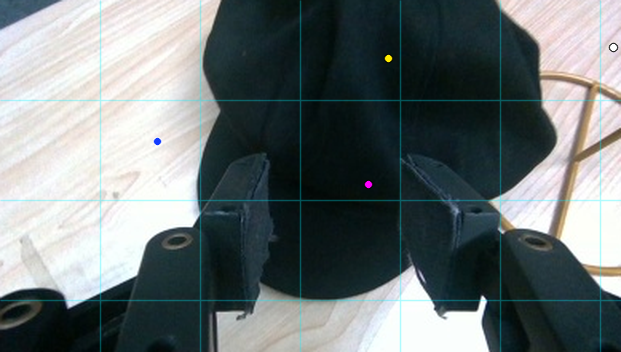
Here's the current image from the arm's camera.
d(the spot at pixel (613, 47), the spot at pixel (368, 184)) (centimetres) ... 28.3
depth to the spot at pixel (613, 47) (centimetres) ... 30.7
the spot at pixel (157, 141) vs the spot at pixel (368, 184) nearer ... spot at pixel (368, 184)
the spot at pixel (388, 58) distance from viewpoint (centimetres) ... 18.7
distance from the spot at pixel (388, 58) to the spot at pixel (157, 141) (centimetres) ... 17.9
